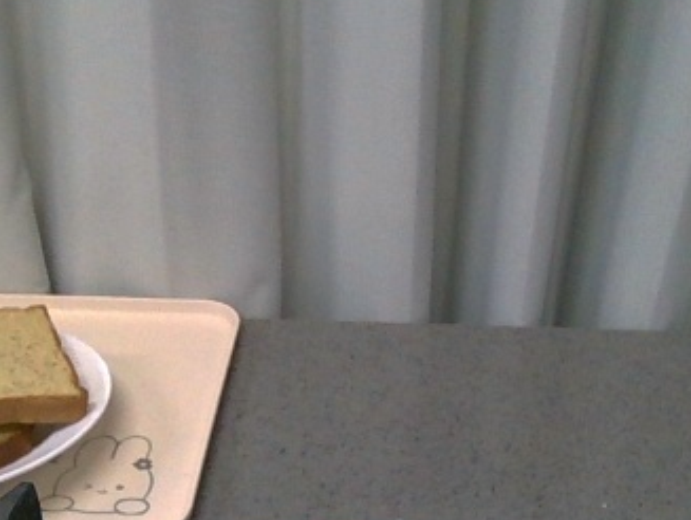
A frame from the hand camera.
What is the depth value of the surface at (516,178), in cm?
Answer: I'd estimate 64.5 cm.
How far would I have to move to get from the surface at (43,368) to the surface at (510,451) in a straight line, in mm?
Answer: Straight line: 297 mm.
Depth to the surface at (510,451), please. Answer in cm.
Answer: I'd say 54.1 cm.
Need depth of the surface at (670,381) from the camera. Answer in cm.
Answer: Looks like 62.0 cm.
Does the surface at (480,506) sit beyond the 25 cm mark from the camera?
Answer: yes
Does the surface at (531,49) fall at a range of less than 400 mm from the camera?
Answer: no
